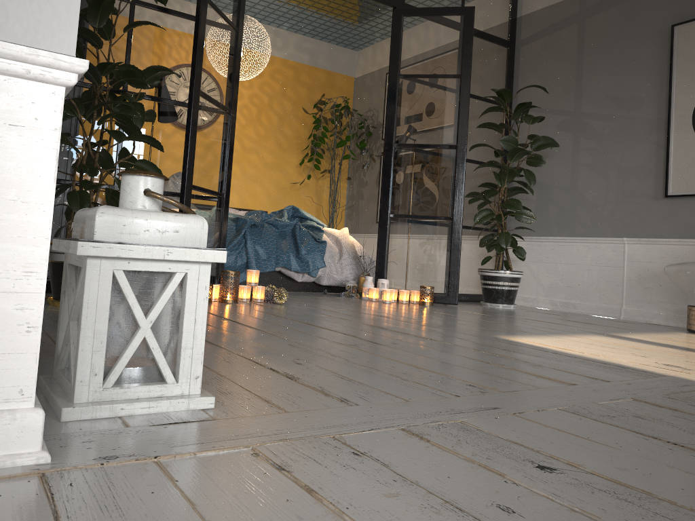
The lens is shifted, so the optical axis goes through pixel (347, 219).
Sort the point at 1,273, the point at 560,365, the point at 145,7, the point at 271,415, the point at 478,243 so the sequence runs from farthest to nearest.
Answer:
the point at 478,243
the point at 145,7
the point at 560,365
the point at 271,415
the point at 1,273

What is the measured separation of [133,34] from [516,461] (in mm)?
3461

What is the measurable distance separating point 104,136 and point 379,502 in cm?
326

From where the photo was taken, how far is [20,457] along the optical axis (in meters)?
0.85

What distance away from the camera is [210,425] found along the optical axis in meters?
1.10

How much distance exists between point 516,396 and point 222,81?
9.49 ft

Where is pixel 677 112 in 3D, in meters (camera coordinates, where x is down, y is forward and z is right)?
(-0.74, 4.19, 2.30)

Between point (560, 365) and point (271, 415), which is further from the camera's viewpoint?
point (560, 365)

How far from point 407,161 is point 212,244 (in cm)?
170

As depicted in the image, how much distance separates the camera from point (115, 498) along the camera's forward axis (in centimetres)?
77

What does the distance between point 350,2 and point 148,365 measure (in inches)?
226

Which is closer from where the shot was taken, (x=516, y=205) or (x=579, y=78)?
(x=516, y=205)

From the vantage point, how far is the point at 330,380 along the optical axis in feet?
5.12

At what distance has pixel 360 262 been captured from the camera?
502cm

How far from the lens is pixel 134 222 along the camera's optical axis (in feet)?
3.82

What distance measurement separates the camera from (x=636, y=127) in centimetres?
446

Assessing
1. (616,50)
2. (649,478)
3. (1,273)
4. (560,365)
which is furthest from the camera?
(616,50)

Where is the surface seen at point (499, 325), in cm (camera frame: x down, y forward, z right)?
(58, 329, 84)

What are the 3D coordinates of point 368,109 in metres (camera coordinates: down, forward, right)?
(-1.37, 7.47, 0.26)

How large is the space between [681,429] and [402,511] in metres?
0.86

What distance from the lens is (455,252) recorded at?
4542mm

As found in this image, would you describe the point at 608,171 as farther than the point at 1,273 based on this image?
Yes

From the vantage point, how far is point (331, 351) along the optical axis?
2050 millimetres
